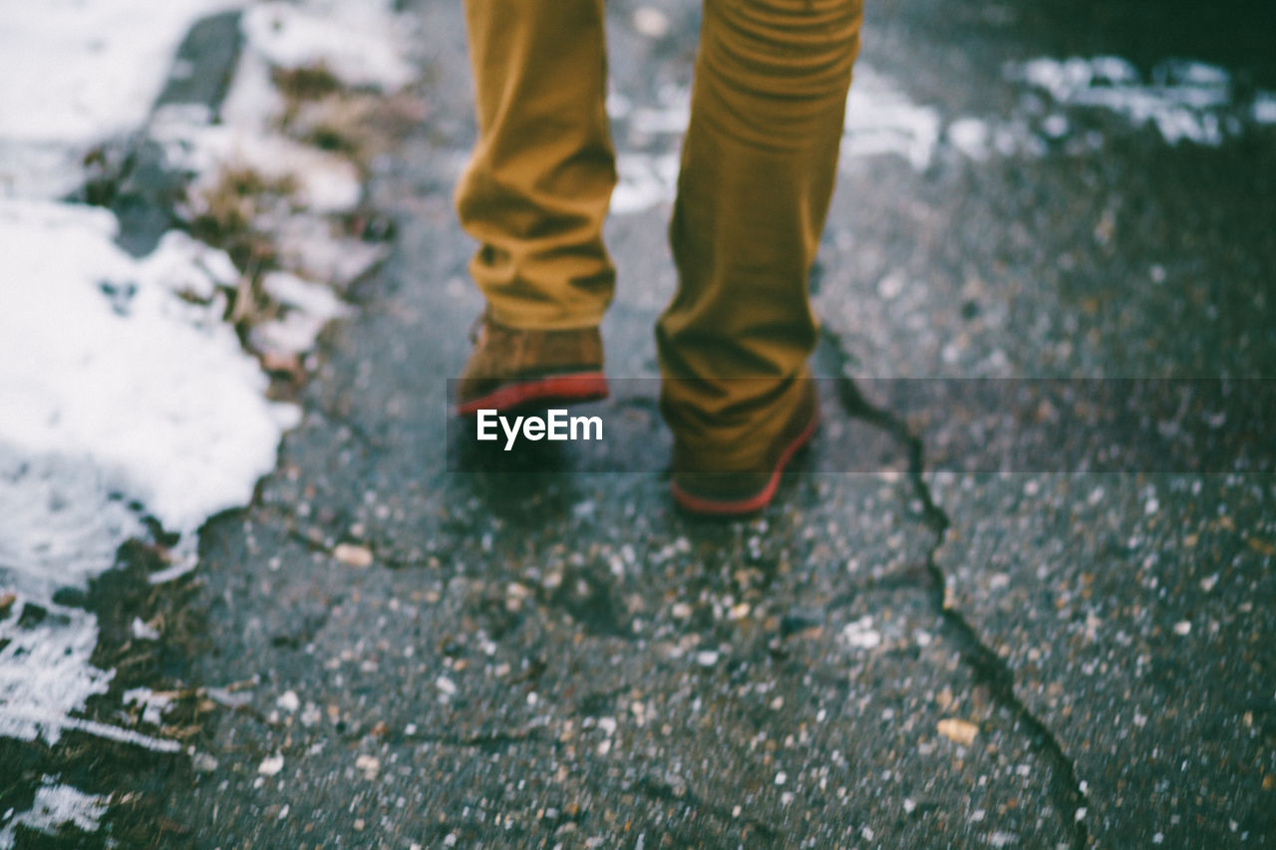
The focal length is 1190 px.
**need distance the brown leather boot @ 529,368 to the red boot sole @ 540,392
(Unit: centimeters) A rough figure will do.**
2 cm

**Looking at this photo, what's the depth of the red boot sole @ 540,392?
A. 97 cm
B. 173 cm**
A

**How far off is the brown leather boot @ 529,368 from whoever took this picture?
A. 904 cm
B. 96 cm
C. 429 cm
D. 203 cm**
B

